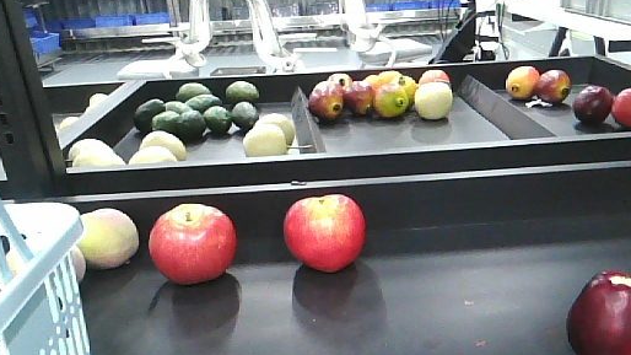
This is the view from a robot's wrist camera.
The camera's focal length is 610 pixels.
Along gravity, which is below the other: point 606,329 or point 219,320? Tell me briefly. The one that's lower is point 219,320.
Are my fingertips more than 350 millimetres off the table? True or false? False
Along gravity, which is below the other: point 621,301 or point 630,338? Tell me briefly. The one that's lower is point 630,338.
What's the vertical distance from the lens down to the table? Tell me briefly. The lens's height over the table is 345 millimetres.
